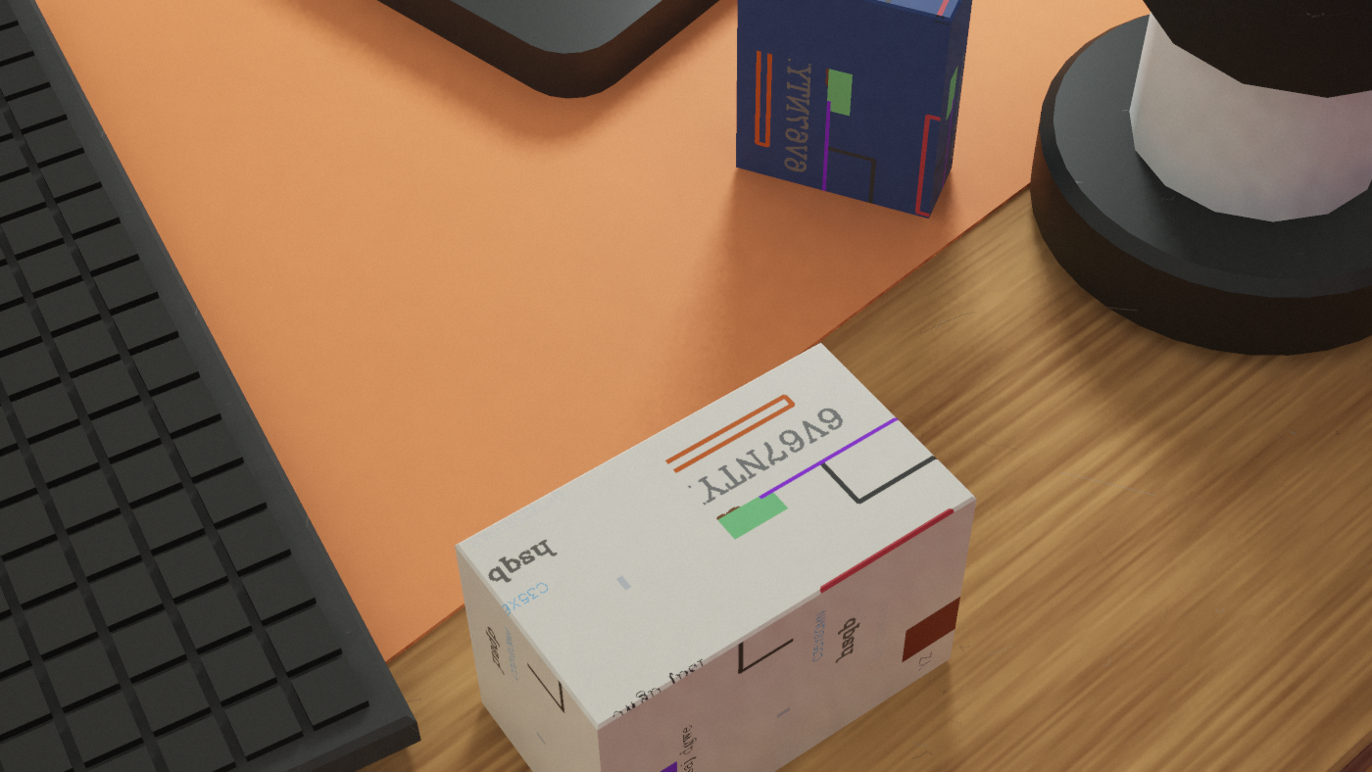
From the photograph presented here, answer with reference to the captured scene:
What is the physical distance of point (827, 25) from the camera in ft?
2.066

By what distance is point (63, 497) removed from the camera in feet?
1.917

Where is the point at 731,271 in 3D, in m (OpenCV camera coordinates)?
(0.015, -0.038, 0.662)

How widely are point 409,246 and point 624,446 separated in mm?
113

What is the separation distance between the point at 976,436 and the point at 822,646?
0.430ft

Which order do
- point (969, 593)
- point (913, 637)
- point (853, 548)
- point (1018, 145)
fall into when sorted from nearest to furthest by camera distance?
1. point (853, 548)
2. point (913, 637)
3. point (969, 593)
4. point (1018, 145)

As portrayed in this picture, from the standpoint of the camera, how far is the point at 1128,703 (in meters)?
0.557

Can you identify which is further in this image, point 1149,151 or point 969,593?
point 1149,151

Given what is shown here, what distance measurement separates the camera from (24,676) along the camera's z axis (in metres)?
0.545

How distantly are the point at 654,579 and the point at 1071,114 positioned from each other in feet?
0.828

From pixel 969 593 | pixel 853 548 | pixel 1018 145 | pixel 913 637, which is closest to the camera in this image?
pixel 853 548

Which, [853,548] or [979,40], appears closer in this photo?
[853,548]

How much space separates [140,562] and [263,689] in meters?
0.059

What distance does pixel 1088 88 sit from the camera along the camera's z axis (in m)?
0.665

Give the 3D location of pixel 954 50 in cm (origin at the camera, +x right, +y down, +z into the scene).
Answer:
(8.4, -10.5, 62.8)

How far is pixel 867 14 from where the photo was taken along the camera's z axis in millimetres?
620

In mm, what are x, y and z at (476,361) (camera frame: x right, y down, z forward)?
(-67, -8, 638)

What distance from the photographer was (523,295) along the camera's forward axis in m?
0.656

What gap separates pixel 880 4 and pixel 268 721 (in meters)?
0.280

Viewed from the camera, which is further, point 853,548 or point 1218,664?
point 1218,664

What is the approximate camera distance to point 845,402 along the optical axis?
20.78 inches

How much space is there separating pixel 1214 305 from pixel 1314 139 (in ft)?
0.189

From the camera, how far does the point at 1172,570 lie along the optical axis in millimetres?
585
